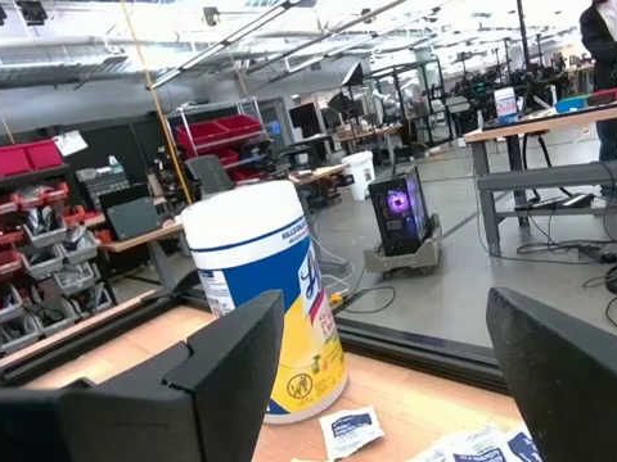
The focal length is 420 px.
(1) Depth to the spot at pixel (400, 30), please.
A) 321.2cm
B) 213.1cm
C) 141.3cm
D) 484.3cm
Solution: D) 484.3cm
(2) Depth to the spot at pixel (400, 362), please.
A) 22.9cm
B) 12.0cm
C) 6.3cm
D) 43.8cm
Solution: D) 43.8cm
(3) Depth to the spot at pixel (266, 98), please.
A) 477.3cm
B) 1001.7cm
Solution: A) 477.3cm
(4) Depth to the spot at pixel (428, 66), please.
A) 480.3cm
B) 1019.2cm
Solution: A) 480.3cm
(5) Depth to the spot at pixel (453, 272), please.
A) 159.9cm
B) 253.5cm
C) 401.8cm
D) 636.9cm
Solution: B) 253.5cm
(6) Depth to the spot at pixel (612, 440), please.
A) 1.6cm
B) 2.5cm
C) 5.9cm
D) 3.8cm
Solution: C) 5.9cm
